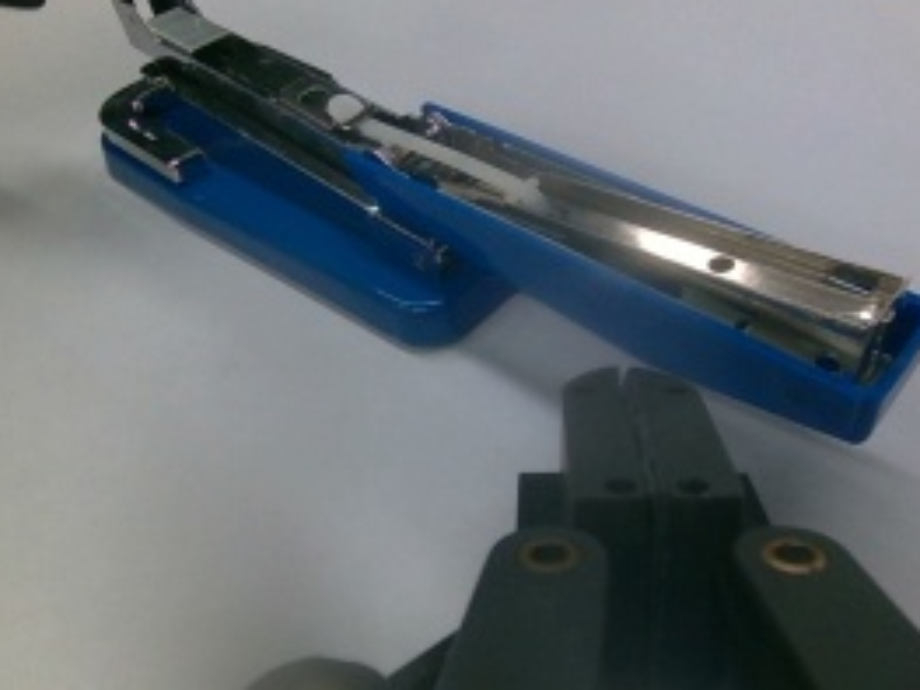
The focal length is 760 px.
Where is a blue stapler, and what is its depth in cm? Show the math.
Position in the image: (414, 215)
Edges: (449, 342), (531, 141)
Size in pixels = √((531 - 449)² + (342 - 141)²) = 217 px
Real size ≈ 4.4 cm
Depth = focal length × real size / size in pixels = 760 × 4.4 / 217 = 15.4 cm
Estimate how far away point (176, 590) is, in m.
0.13
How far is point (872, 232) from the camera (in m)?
0.18
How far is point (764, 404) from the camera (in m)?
0.12
